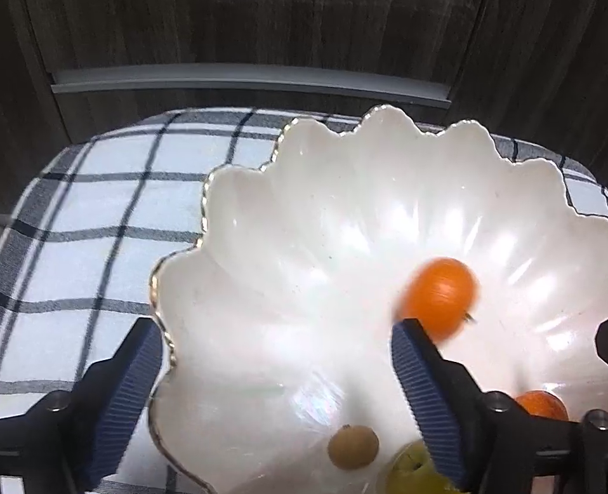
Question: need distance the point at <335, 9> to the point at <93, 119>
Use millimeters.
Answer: 389 millimeters

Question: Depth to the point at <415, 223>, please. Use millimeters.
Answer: 257 millimeters

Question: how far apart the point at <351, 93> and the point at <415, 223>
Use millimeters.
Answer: 296 millimeters

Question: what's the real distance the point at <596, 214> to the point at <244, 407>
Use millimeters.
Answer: 352 millimeters

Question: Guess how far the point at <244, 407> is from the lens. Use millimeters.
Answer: 175 millimeters

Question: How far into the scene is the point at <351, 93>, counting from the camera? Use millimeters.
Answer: 486 millimeters

